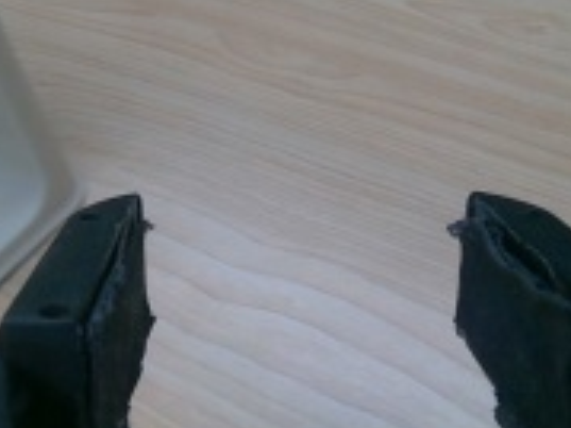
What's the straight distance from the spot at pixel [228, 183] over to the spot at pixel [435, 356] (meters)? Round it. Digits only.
0.10
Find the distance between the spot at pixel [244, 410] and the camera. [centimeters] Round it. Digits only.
21
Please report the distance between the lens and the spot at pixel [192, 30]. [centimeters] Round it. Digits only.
34
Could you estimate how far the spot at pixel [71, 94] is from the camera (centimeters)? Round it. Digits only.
32
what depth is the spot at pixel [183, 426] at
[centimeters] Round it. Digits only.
21
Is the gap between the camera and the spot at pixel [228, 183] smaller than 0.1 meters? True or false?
false
